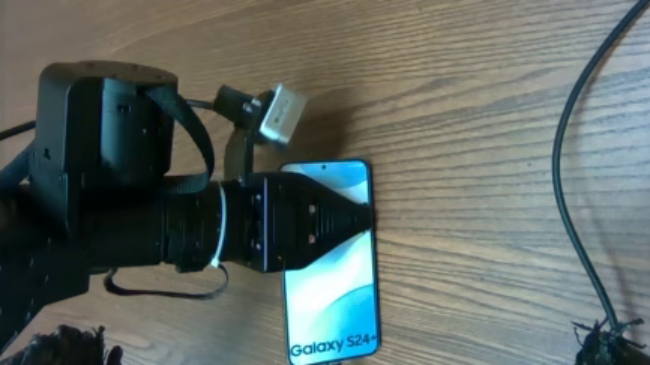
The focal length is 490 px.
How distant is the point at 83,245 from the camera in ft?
0.88

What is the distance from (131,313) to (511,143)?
0.52 meters

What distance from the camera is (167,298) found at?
580 mm

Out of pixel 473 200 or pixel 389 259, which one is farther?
pixel 389 259

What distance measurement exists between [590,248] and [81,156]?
0.30 metres

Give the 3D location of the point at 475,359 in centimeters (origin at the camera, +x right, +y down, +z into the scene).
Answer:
(10.9, 12.8, 34.9)

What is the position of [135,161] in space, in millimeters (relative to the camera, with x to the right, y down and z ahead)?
(-105, -12, 274)

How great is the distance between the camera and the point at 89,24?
2.256 feet

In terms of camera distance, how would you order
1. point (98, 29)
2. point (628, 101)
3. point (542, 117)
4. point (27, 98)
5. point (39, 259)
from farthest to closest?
point (27, 98) > point (98, 29) > point (542, 117) > point (628, 101) > point (39, 259)

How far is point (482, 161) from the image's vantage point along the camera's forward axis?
1.125 feet

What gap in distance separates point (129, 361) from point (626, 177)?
601 mm

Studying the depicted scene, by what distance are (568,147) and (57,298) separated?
1.032ft

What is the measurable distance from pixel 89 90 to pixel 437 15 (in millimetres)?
246

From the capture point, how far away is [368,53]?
0.40 meters

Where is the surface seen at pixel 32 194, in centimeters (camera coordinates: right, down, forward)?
(-16.6, 0.7, 28.1)

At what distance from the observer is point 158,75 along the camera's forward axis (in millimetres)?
285

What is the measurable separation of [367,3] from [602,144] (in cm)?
21.4

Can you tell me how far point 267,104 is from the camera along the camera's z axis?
0.34m

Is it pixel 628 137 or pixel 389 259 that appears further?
pixel 389 259

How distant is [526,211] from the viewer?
32.5 cm

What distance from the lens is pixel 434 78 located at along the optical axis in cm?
36.5

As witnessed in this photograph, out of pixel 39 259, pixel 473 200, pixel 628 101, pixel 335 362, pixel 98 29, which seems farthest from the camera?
pixel 98 29

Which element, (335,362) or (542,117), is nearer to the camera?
(542,117)
